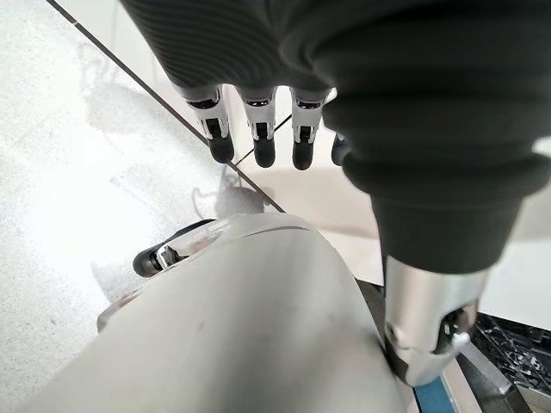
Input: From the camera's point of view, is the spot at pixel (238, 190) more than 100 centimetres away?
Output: No
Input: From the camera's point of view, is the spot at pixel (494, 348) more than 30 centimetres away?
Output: Yes
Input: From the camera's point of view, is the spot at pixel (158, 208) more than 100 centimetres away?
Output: No
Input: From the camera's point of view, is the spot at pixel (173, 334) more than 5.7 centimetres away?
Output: Yes
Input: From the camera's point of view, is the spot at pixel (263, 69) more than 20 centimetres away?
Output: No
